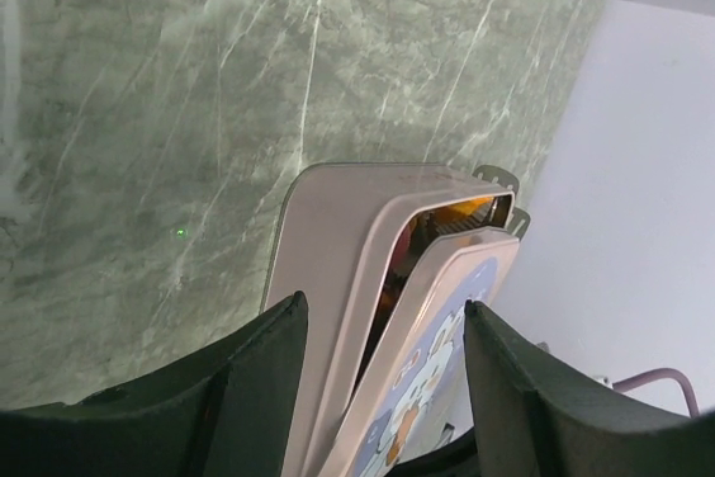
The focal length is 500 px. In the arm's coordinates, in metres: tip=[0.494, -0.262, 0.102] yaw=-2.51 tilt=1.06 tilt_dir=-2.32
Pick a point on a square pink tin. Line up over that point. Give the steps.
Square pink tin: pixel (331, 272)
Where the gripper would land: (192, 222)
Error right in the picture ~ 0.033 m
Error up in the picture ~ -0.036 m
Picture right, in the arm's axes = (cos(yaw), sin(yaw)) = (cos(-2.51), sin(-2.51)) = (-0.807, -0.590)
Picture up, in the arm's axes = (-sin(yaw), cos(yaw)) = (0.590, -0.807)
Move = error right * picture right + error up * picture up = 0.033 * (-0.807, -0.590) + (-0.036) * (0.590, -0.807) = (-0.048, 0.010) m
Target = tip + move = (0.494, -0.262) + (-0.048, 0.010) = (0.446, -0.252) m
Distance to move = sqrt((-0.048)**2 + 0.010**2) = 0.049 m
Lined up before the move (within 0.02 m)? 0.049 >= 0.02, so no
